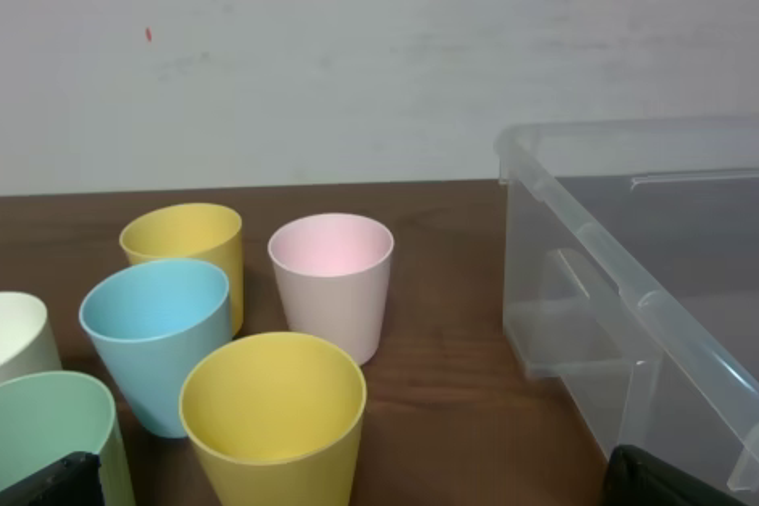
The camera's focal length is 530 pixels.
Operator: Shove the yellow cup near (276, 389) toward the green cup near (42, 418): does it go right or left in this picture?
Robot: left
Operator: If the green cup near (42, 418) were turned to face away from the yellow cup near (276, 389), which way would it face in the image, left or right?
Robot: left
